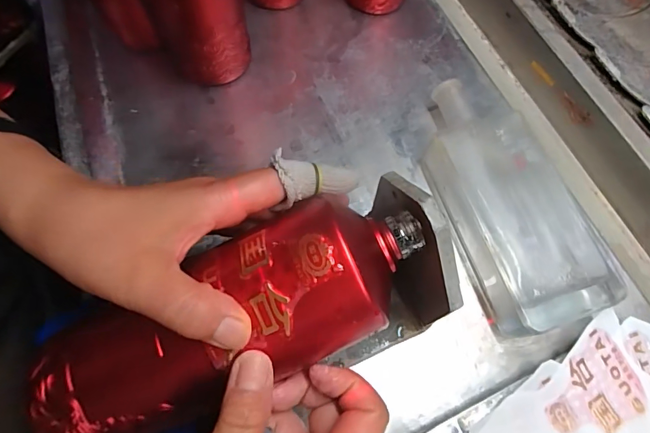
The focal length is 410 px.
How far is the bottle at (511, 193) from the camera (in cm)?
35.7
